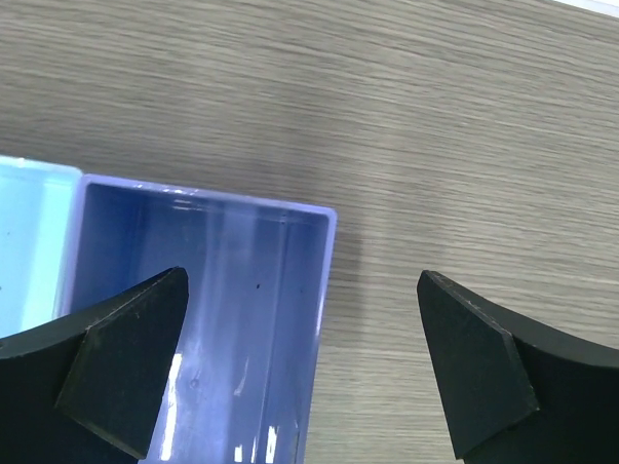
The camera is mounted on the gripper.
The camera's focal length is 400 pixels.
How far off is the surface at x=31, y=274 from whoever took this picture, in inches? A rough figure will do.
Looks like 7 inches.
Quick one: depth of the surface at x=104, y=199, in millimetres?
About 138 millimetres from the camera.
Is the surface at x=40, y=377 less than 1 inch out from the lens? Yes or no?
no
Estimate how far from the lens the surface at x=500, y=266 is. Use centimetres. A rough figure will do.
Estimated at 21 centimetres.
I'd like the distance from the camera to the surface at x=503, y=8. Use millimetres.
Approximately 210 millimetres.
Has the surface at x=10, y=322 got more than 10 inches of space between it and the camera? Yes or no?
no
